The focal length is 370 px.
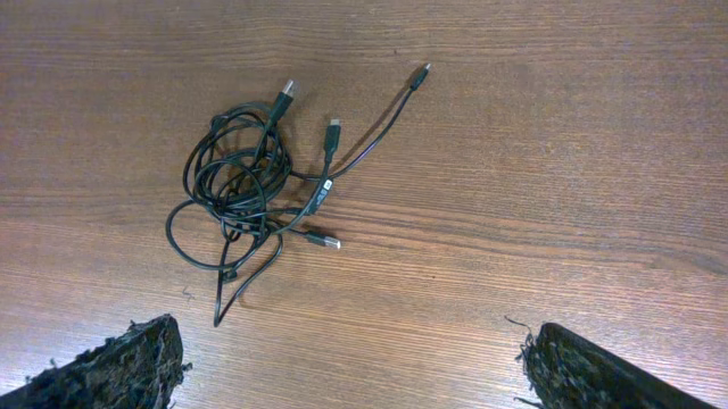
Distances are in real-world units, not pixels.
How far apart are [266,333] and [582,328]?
10.08 inches

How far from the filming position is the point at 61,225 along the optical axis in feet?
1.251

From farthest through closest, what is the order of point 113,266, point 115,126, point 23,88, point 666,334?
point 23,88, point 115,126, point 113,266, point 666,334

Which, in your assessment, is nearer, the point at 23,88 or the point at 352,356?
the point at 352,356

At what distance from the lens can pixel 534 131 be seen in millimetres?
311

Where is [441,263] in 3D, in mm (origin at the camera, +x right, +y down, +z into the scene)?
(67, 49, 306)

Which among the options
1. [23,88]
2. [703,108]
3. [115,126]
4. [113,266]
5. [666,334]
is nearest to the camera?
[666,334]

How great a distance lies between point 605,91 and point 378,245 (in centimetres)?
23.0

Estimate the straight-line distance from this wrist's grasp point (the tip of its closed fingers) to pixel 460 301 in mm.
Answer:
223

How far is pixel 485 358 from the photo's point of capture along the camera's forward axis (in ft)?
0.945

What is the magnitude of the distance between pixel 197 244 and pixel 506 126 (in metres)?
0.301

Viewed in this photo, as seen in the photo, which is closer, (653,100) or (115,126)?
(653,100)

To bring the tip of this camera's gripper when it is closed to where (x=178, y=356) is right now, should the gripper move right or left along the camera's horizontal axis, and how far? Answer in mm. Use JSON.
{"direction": "left", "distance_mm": 47}

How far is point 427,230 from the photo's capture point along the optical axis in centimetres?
31.3

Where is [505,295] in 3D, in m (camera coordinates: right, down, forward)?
(0.115, 0.074, 0.293)

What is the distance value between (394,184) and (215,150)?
0.180 metres

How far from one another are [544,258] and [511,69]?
0.541ft

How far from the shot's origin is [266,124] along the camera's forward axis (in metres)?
0.341

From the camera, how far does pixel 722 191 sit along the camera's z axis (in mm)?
278

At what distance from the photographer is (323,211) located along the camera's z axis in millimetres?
332

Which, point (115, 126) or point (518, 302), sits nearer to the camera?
point (518, 302)

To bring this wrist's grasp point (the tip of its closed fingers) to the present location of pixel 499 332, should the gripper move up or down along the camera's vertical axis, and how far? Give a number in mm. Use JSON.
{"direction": "down", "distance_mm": 67}

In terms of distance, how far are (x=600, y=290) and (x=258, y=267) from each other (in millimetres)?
281

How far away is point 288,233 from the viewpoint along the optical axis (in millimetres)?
334

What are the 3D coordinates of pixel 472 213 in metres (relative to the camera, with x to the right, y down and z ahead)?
(0.093, 0.008, 0.308)

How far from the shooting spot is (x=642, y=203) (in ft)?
0.939

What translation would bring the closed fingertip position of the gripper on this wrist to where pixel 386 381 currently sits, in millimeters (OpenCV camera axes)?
(21, 109, 203)
